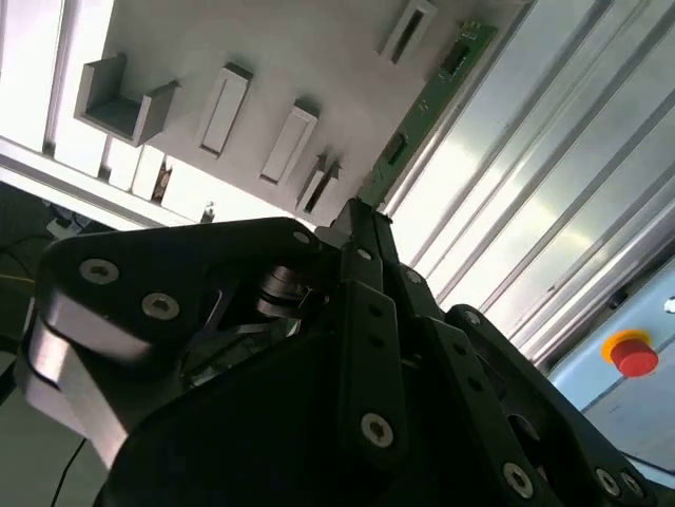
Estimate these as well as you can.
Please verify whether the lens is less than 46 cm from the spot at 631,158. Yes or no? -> Yes
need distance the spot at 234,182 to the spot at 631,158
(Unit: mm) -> Between the spot at 234,182 and the spot at 631,158, the distance is 279 mm.
